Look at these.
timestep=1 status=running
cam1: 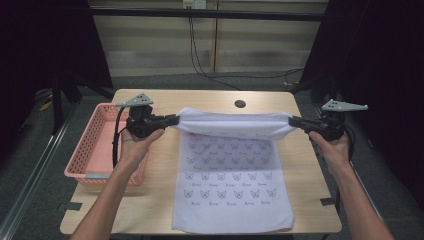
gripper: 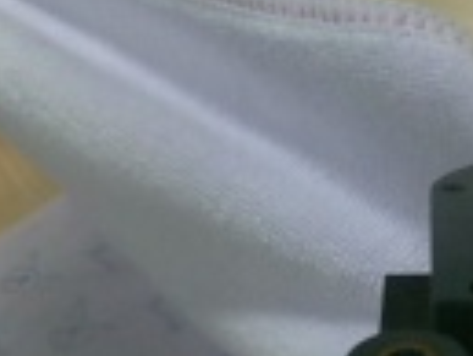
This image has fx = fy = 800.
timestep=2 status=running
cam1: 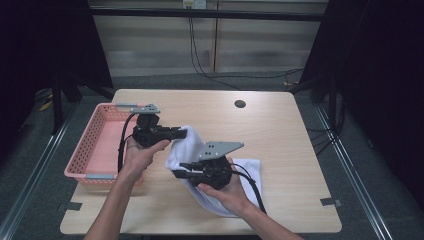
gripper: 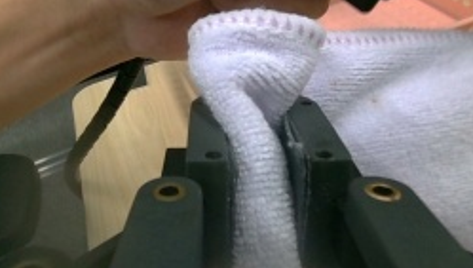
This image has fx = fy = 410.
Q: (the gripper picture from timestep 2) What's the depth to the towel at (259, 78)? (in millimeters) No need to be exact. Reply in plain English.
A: Maybe 106 mm.
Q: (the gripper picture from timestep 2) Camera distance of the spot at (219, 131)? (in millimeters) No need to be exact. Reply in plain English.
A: Close to 95 mm.
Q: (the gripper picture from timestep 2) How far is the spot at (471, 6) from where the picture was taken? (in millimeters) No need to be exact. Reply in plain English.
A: 414 mm, roughly.
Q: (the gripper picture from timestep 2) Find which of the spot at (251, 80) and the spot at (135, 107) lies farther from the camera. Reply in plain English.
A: The farther one is the spot at (135, 107).
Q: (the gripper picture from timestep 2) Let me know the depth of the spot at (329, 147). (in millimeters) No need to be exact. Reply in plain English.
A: The spot at (329, 147) sits about 86 mm away.
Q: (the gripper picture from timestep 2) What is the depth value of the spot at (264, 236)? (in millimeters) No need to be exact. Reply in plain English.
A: 87 mm.
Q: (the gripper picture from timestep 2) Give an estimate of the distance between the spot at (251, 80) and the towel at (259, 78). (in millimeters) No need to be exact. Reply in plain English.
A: They're about 2 mm apart.
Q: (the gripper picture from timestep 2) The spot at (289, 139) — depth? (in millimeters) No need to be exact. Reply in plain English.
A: 94 mm or so.
